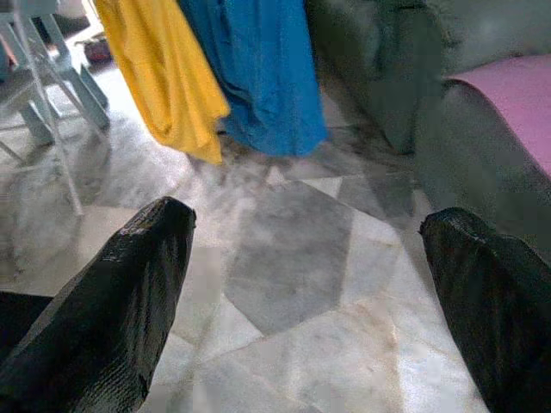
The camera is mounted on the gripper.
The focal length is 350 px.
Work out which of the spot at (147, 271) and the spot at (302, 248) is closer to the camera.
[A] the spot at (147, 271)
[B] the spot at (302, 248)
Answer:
[A]
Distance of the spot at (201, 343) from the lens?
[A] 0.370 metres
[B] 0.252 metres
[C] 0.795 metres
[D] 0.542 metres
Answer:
[C]
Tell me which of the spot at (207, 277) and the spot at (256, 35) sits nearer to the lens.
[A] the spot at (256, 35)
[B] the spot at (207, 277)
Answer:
[A]
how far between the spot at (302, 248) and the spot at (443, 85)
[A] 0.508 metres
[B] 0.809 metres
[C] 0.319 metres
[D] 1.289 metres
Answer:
[A]
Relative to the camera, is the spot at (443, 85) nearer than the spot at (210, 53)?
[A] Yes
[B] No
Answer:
[A]
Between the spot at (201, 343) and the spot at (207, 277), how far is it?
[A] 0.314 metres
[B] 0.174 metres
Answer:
[B]
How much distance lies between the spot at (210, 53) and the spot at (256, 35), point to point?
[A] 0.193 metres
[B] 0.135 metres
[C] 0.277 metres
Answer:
[B]
